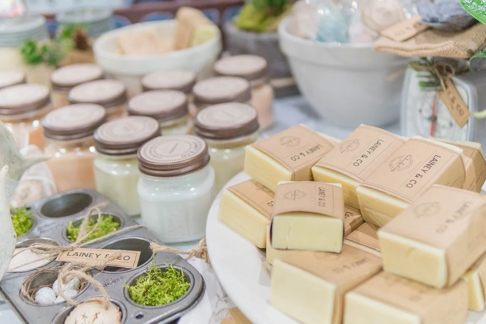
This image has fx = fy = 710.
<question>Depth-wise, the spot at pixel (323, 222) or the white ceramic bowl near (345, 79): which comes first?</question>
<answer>spot at pixel (323, 222)</answer>
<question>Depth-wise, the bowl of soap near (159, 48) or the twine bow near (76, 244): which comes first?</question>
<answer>twine bow</answer>
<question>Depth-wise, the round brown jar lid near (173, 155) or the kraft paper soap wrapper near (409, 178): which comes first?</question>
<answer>kraft paper soap wrapper</answer>
